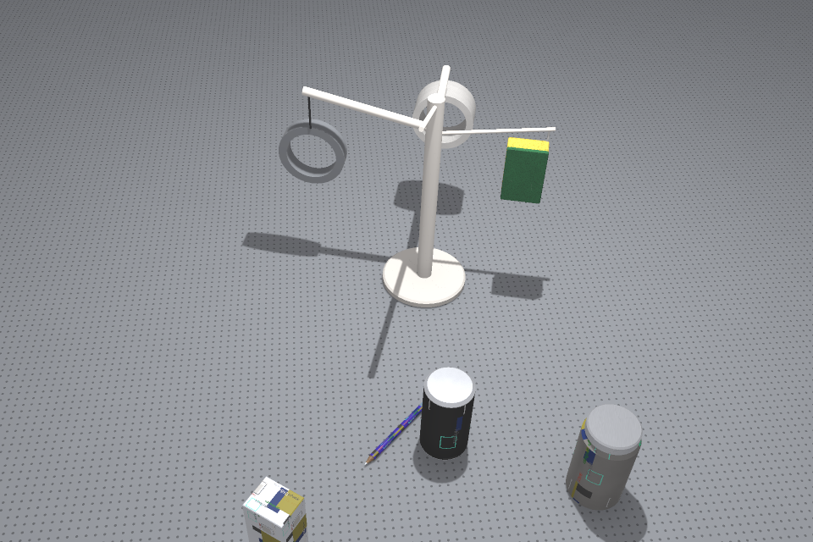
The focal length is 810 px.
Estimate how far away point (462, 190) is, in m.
1.529
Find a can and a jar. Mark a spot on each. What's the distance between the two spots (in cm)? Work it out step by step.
Can: pixel (446, 412), depth ≈ 101.2 cm
Jar: pixel (604, 456), depth ≈ 95.9 cm
Gap across the image ≈ 18.9 cm
Depth gap = 101.2 − 95.9 = 5.3 cm
Distance = √(gap across the image² + depth gap²) = √(18.9² + 5.3²) = 19.6 cm
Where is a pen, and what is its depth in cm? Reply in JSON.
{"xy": [394, 434], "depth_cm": 110.2}
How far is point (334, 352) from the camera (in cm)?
121.9
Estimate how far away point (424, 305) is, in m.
1.289
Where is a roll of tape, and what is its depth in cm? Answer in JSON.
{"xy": [454, 97], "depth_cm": 125.5}
